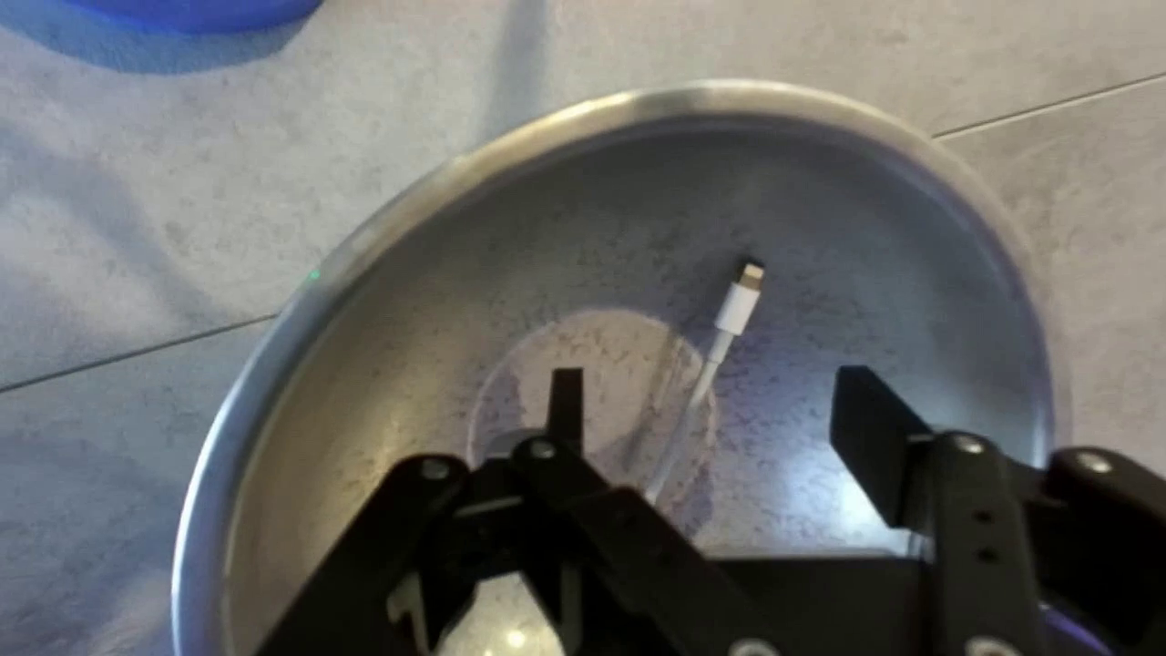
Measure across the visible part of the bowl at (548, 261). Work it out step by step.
Physical size ≈ 16.6 cm
Edges: (222, 407), (1039, 277)
Apparent size = √((1039 - 222)² + (407 - 277)²) = 827 px
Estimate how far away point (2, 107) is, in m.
0.150
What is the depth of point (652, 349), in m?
0.215
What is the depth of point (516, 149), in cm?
10.5
